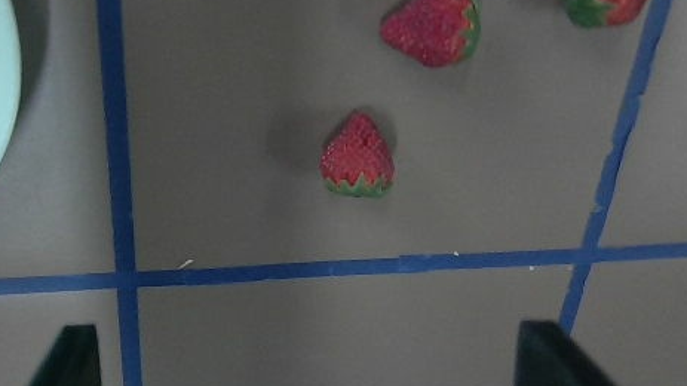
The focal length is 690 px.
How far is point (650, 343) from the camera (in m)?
0.398
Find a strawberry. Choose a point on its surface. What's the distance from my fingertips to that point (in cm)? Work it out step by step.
Where the fingertips would meet: pixel (306, 334), depth ≈ 15.9 cm
Strawberry: pixel (355, 161), depth ≈ 29.3 cm
Ahead = object depth - fingertip depth = 29.3 - 15.9 = 13.4 cm
Right of the fingertips ≈ 3.0 cm
Down from the fingertips ≈ -4.1 cm
Total distance = √(ahead² + right² + down²) = √(13.4² + 3.0² + (-4.1)²) = 14.3 cm
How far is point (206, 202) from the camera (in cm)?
32.3
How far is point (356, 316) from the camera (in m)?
0.364
